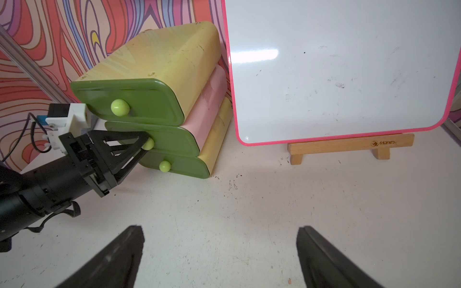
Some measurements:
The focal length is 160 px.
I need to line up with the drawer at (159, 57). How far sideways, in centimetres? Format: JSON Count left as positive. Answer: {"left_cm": 9.5}
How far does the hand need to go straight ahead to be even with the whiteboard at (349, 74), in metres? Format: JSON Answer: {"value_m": 0.232}
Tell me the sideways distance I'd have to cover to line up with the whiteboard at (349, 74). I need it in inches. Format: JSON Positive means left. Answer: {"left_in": -8.4}
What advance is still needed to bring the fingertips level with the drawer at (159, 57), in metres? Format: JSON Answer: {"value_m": 0.204}
